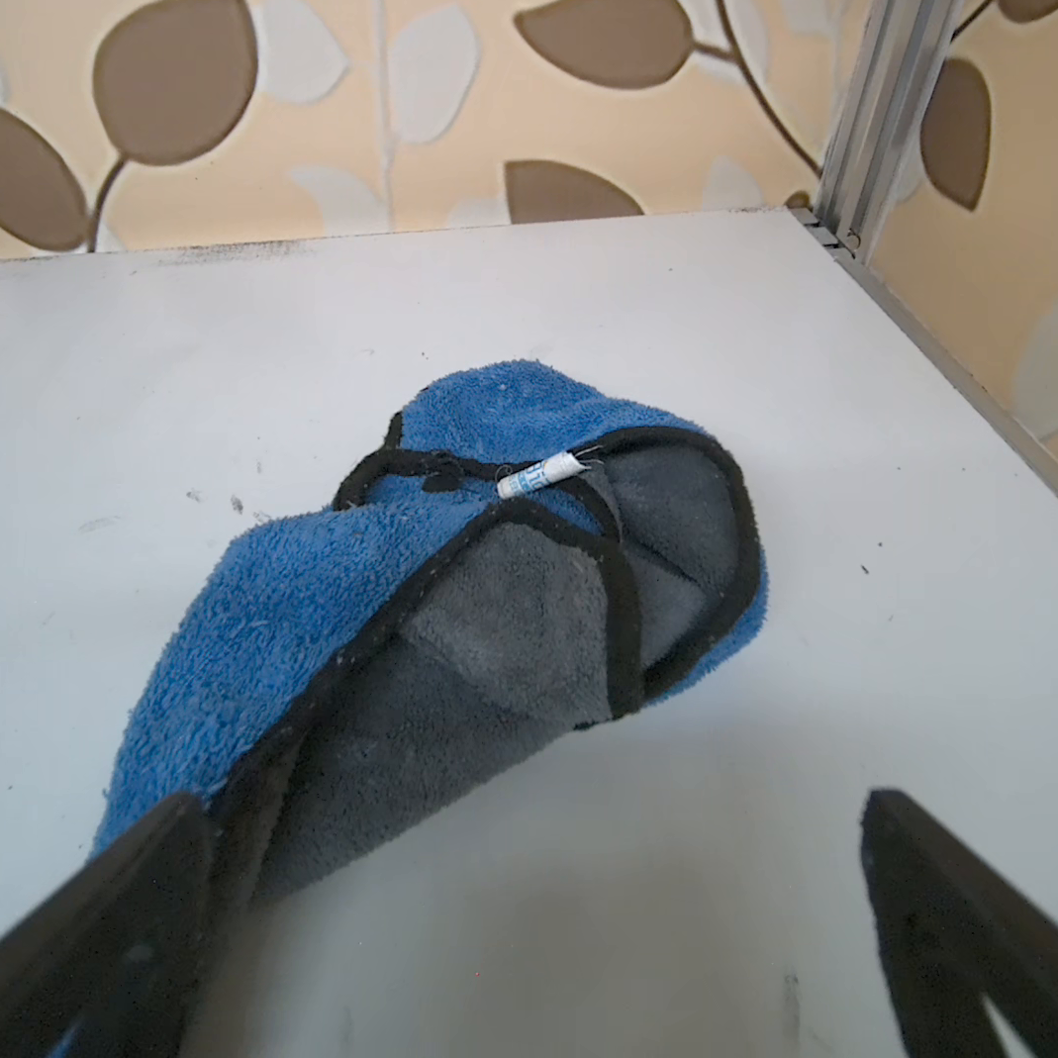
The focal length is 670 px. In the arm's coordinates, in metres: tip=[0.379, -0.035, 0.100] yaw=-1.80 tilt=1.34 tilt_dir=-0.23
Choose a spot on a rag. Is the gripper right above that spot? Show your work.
Rag: pixel (384, 592)
Where the gripper would land: (534, 1012)
Offset right in the image ≈ -0.040 m
Offset up in the image ≈ 0.076 m
Image right, in the arm's axes = (cos(yaw), sin(yaw)) = (cos(-1.80), sin(-1.80)) = (-0.227, -0.974)
Image up, in the arm's axes = (-sin(yaw), cos(yaw)) = (0.974, -0.227)
Move = offset right × image right + offset up × image up = -0.040 × (-0.227, -0.974) + 0.076 × (0.974, -0.227) = (0.083, 0.022) m
Target = tip + move = (0.379, -0.035) + (0.083, 0.022) = (0.462, -0.013) m
Length of the move = √(0.083² + 0.022²) = 0.086 m
Lined up (within 0.02 m)? 0.086 ≥ 0.02, so no
